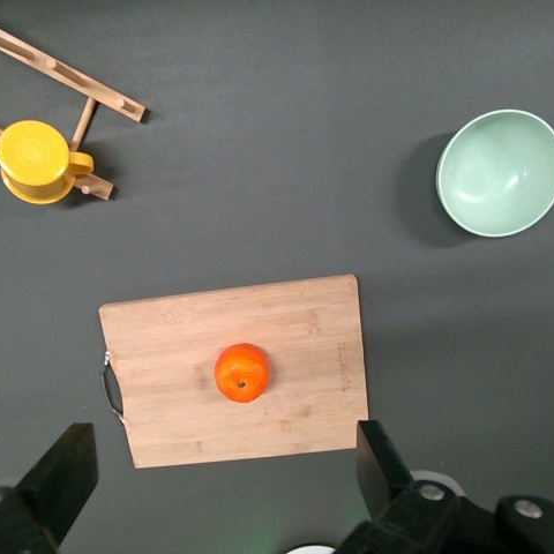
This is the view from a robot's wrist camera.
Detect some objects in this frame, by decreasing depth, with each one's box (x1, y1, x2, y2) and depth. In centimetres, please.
1. wooden cutting board: [99, 275, 368, 467]; 58.6 cm
2. orange fruit: [215, 343, 270, 403]; 52.9 cm

